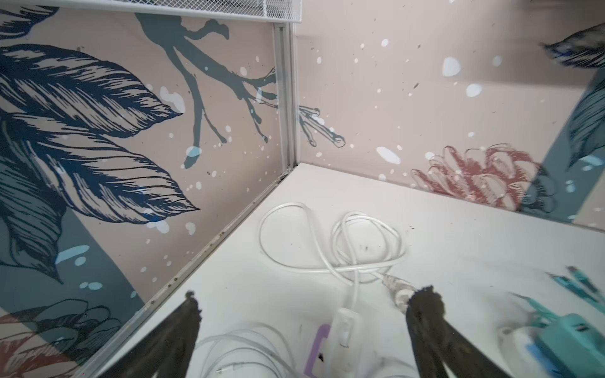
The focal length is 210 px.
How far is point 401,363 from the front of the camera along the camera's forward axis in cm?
23.9

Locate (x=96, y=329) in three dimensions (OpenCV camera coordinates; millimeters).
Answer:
(-279, 184, 288)

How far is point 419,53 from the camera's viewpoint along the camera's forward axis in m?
0.422

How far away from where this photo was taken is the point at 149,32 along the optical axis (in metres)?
0.275

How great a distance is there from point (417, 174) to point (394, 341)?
38.1 centimetres

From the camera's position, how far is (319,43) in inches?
19.30

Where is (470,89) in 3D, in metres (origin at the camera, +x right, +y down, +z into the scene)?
(0.330, -0.173, 0.414)

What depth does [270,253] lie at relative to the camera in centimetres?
36.1

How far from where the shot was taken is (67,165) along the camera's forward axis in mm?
232

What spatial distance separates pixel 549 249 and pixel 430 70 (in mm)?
360

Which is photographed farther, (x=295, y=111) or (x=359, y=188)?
(x=295, y=111)

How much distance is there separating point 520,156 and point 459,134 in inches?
4.51

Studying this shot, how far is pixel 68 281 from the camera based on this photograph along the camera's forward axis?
0.827ft

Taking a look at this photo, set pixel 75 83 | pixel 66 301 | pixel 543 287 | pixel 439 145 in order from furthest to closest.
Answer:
pixel 439 145, pixel 543 287, pixel 66 301, pixel 75 83

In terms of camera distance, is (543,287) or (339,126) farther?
(339,126)

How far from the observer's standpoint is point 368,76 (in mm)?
479

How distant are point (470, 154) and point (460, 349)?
1.706ft
